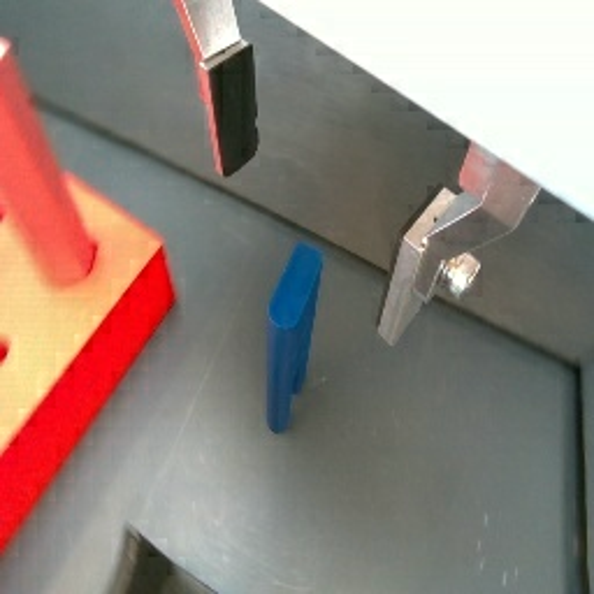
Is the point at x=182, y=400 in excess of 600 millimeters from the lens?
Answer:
No.
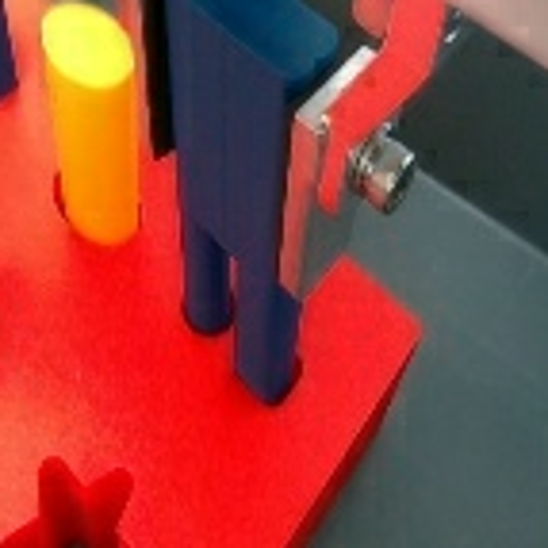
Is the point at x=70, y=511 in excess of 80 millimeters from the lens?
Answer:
Yes.
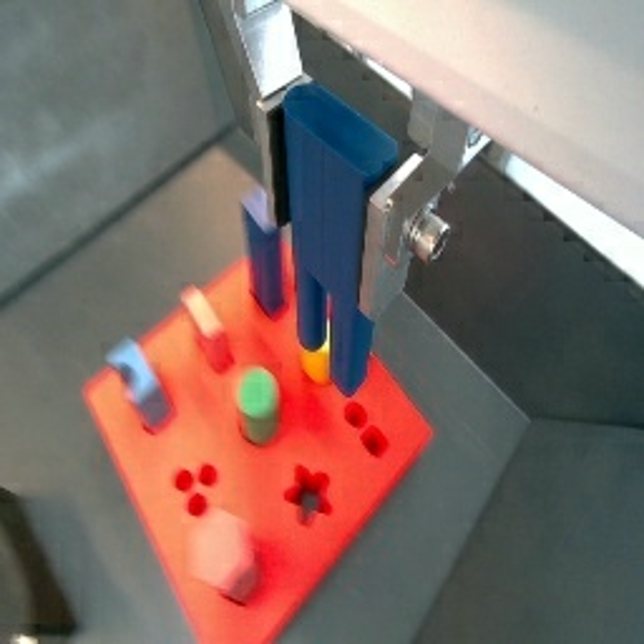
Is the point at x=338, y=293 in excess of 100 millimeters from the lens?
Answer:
Yes.
